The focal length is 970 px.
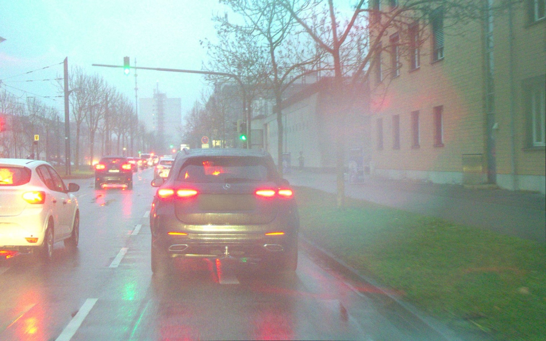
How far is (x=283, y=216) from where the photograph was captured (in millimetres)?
11368

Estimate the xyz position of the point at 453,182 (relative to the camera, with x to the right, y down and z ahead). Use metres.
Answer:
(6.96, 0.60, 37.27)

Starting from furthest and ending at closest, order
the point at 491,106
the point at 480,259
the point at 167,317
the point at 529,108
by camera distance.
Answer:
the point at 491,106 → the point at 529,108 → the point at 480,259 → the point at 167,317

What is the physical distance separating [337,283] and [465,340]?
3.85 m

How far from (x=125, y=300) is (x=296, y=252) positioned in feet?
6.72

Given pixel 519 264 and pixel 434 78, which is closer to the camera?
pixel 519 264

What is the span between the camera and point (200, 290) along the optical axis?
444 inches

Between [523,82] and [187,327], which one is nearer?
[187,327]

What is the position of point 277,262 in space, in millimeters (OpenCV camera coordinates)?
(69, 1103, 11345)

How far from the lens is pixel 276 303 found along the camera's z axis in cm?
1133

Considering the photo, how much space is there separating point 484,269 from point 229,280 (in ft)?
9.94

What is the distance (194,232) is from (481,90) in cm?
2388

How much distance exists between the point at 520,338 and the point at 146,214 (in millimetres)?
5262

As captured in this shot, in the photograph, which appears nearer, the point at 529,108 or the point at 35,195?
the point at 35,195

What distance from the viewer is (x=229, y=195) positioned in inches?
449

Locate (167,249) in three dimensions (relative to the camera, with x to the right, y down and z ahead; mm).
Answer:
(-1201, 943, 11290)

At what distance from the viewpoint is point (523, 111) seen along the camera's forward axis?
28966 mm

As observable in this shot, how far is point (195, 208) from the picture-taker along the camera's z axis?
11.4 m

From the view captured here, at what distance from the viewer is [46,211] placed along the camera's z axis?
42.8ft

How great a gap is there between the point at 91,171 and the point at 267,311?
3.44 m

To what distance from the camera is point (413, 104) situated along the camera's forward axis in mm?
43509

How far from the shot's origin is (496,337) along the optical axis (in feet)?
24.8

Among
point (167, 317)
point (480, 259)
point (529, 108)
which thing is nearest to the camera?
point (167, 317)
